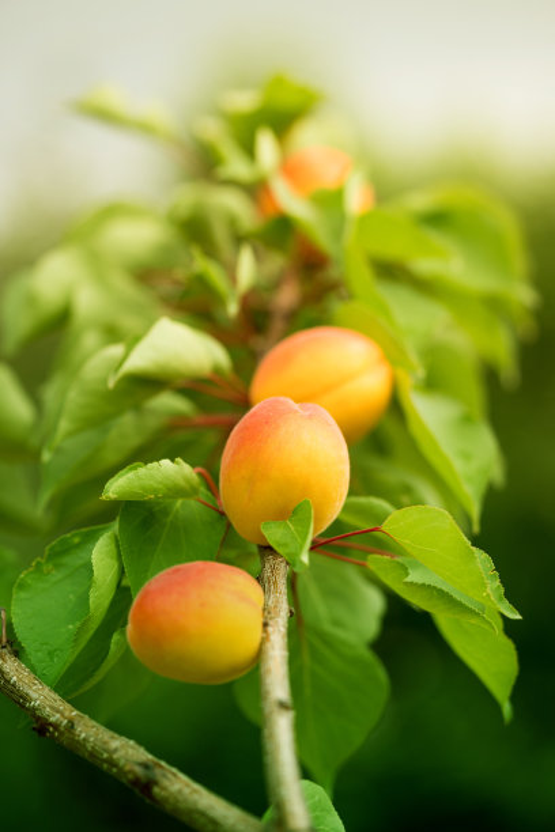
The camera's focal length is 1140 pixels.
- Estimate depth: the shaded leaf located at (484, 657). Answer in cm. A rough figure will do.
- 38 centimeters
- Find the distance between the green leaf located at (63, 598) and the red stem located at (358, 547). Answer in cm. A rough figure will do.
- 10 centimeters
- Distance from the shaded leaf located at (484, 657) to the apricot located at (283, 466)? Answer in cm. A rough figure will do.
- 10 centimeters
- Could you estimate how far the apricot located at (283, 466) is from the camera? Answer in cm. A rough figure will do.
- 35 centimeters
